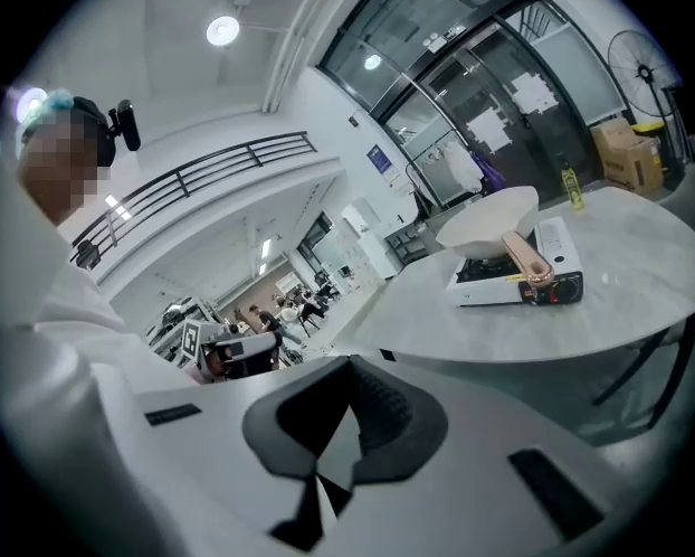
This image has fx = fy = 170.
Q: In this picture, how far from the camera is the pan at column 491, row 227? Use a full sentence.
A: From where the picture was taken, the pan at column 491, row 227 is about 0.42 meters away.
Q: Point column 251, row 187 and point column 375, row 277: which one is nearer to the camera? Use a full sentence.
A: For point column 251, row 187 versus point column 375, row 277, closer to the camera is point column 251, row 187.
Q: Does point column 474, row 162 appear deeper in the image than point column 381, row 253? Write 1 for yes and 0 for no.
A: 0
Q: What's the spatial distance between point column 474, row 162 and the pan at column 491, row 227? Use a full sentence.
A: A straight line from point column 474, row 162 to the pan at column 491, row 227 would be 2.01 meters long.
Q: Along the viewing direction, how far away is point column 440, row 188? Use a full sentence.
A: Looking through the camera, point column 440, row 188 is about 2.42 meters away.
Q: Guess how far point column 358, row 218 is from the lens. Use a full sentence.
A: Along the camera's viewing axis, point column 358, row 218 is 3.26 meters out.
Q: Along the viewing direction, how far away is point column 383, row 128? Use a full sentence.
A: Seen from the camera, point column 383, row 128 lies at a depth of 2.33 meters.
